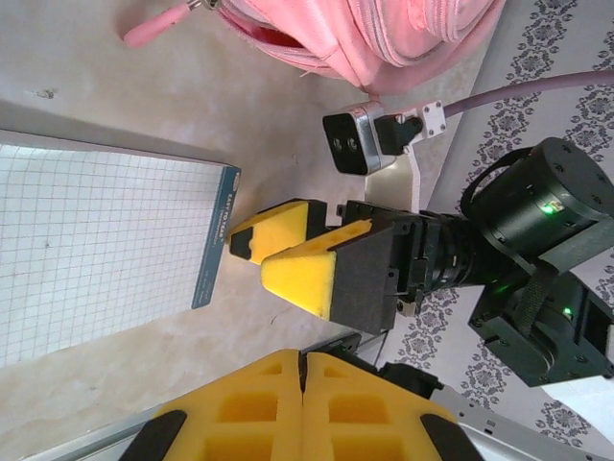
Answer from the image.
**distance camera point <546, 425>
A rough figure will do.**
65 centimetres

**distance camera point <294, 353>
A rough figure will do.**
9 centimetres

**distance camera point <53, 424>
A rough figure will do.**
20 centimetres

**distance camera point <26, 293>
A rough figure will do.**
16 centimetres

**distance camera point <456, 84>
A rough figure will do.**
60 centimetres

